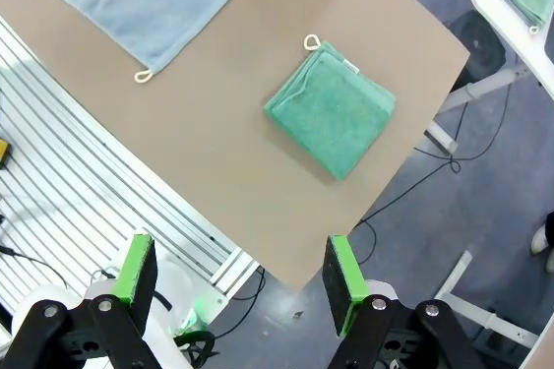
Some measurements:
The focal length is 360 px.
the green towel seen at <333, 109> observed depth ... 58.6 centimetres.
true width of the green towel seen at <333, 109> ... 17.6 centimetres.
